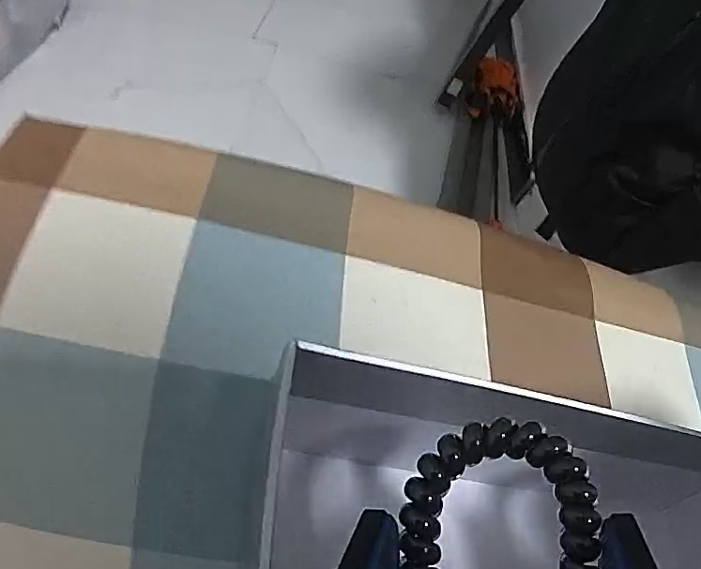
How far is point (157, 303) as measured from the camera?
0.657 ft

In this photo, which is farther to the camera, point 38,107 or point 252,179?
point 38,107

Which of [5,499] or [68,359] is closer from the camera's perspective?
[5,499]

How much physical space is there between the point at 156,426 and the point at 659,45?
18.41 inches

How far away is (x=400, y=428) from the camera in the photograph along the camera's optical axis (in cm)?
17.0

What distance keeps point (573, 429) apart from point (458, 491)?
0.048 m

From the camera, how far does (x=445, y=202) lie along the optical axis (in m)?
0.938

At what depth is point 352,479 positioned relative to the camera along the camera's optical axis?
0.181 meters

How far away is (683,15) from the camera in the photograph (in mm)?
396

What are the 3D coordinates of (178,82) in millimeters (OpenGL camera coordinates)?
(-305, 348, -921)

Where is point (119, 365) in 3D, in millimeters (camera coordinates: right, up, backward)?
(-78, -23, -183)

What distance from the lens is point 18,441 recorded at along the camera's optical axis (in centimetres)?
15.6

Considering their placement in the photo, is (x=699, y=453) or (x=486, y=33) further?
(x=486, y=33)

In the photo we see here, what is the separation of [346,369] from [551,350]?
0.136 meters

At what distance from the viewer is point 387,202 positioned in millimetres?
267

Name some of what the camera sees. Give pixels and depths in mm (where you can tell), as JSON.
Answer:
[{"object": "open grey box", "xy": [347, 397], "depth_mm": 159}, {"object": "black spiral hair tie", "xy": [497, 547]}]

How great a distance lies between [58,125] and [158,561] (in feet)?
0.614

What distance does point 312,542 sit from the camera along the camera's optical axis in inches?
6.51
